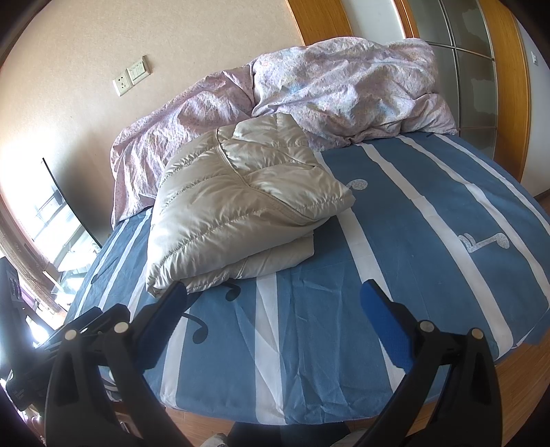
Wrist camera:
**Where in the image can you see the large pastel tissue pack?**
Not in view.

